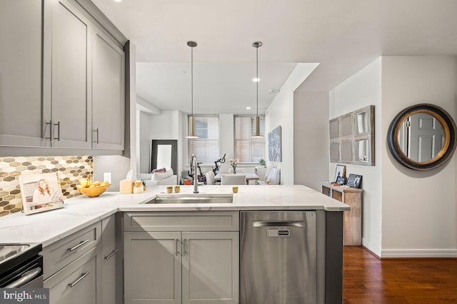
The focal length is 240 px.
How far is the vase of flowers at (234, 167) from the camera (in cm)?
643.8
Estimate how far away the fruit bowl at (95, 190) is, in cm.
221.7
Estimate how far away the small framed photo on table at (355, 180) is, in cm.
356.4
